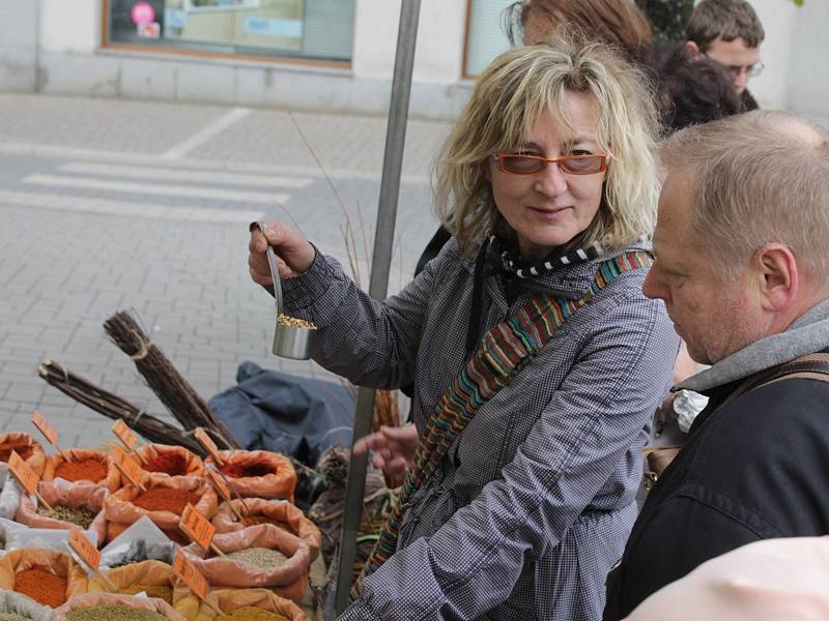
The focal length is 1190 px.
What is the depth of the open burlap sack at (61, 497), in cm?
339.3
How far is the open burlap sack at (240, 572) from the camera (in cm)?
311.1
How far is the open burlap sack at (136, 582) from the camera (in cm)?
298.6
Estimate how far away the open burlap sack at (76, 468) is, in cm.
357.7
